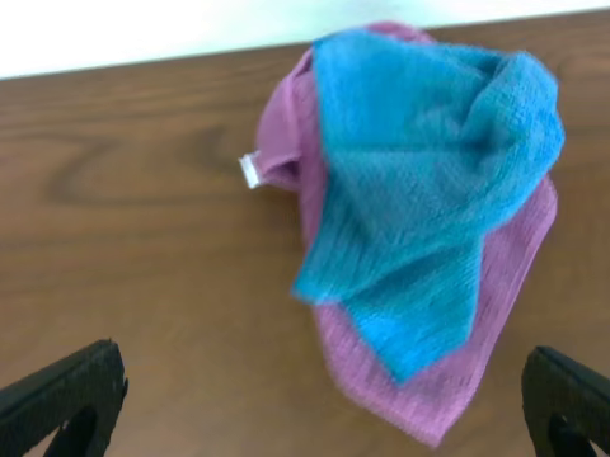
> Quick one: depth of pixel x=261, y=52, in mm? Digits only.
305
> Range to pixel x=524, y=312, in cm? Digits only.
24.4
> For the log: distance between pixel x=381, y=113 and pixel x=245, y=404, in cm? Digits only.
18.3
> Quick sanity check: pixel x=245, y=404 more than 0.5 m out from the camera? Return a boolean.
false
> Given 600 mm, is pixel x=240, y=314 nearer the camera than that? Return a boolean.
true
